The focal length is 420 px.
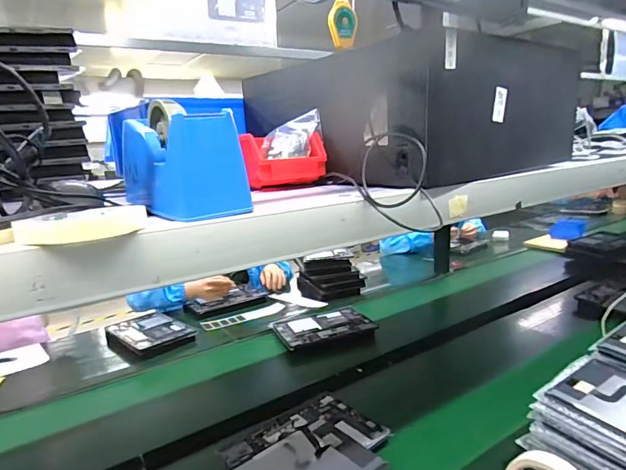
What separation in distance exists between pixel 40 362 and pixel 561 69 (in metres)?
1.291

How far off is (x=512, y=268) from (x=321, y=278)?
0.863 m

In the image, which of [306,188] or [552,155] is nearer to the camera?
[306,188]

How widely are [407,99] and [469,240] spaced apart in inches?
65.64

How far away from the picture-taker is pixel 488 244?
7.043 ft

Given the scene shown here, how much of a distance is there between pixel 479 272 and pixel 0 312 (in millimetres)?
1636

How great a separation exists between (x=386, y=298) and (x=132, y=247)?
125.1 centimetres

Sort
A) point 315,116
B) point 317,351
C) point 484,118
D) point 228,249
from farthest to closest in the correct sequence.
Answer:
point 317,351, point 315,116, point 484,118, point 228,249

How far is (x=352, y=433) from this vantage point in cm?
72.1

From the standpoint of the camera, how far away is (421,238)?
1.990 m

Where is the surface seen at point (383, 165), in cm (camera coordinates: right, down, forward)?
(9.1, -8.8, 54.9)

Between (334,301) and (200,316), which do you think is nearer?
(200,316)

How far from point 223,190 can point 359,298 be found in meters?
1.142

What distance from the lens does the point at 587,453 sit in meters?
0.602

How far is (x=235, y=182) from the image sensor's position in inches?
15.51

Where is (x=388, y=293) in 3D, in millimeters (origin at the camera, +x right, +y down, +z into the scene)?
(268, 208, 1503)

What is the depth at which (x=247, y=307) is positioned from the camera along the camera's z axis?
1.392 m

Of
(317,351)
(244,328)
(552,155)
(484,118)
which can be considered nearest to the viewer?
(484,118)

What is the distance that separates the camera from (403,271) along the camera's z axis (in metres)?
2.017

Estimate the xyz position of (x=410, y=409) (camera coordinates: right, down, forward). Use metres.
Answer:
(0.376, 0.674, 1.614)

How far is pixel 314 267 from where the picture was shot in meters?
1.465

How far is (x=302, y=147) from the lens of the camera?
62.4 cm

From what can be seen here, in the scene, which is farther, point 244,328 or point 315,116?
point 244,328
